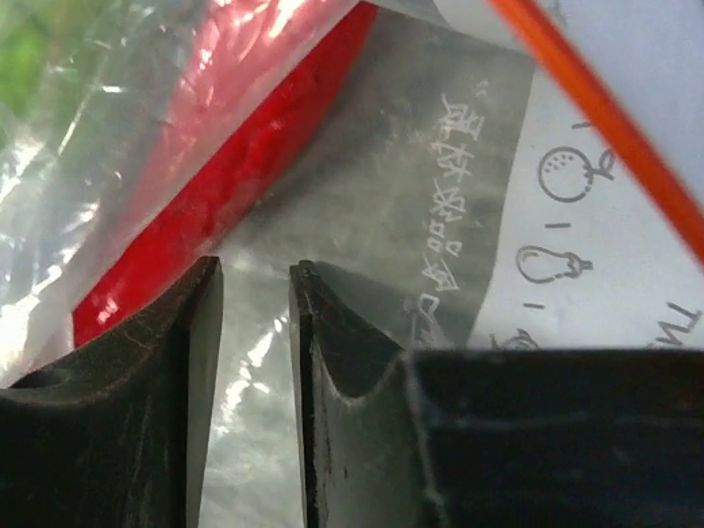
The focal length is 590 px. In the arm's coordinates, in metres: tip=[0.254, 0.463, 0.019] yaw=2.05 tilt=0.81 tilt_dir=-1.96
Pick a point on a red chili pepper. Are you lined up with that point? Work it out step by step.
Red chili pepper: pixel (265, 14)
Spot straight below the gripper: (276, 263)
Error right in the image: about 0.012 m
Error up in the image: about 0.062 m
Image right, in the arm's axes = (cos(yaw), sin(yaw)) = (cos(2.05), sin(2.05)) = (-0.461, 0.887)
Image up, in the arm's axes = (-sin(yaw), cos(yaw)) = (-0.887, -0.461)
Move = error right * image right + error up * image up = 0.012 * (-0.461, 0.887) + 0.062 * (-0.887, -0.461) = (-0.061, -0.018) m
Goal = tip + move = (0.254, 0.463) + (-0.061, -0.018) = (0.193, 0.445) m
Length of the move = sqrt((-0.061)^2 + (-0.018)^2) = 0.064 m
Lined up (within 0.02 m)? 0.064 >= 0.02, so no
